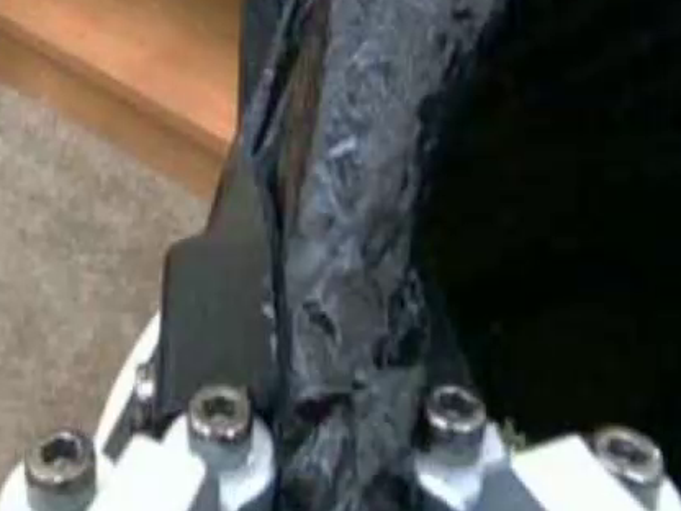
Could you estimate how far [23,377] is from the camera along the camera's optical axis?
0.531 m

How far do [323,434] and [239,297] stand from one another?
0.023 meters

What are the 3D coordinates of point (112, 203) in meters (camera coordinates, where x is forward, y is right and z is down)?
(0.628, -0.187, -0.031)

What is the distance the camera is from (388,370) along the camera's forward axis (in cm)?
10.2

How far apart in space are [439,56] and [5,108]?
0.625 m

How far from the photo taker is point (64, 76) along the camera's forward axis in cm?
63.9

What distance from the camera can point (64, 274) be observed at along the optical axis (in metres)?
0.581

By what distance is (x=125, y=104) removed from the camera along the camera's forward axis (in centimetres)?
63.4

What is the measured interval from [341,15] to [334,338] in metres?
0.033

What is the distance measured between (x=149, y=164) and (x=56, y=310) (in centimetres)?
13.3

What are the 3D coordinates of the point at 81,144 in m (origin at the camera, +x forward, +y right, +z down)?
(0.649, -0.221, -0.070)

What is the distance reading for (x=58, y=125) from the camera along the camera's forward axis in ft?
2.149

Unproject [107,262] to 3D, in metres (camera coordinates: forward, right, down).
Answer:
(0.597, -0.182, 0.004)

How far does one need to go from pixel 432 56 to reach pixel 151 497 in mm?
57

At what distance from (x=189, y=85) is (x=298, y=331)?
55.0 centimetres

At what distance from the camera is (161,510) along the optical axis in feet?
0.271

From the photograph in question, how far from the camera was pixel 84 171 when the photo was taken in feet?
2.087

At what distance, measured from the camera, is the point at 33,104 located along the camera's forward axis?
2.163 ft
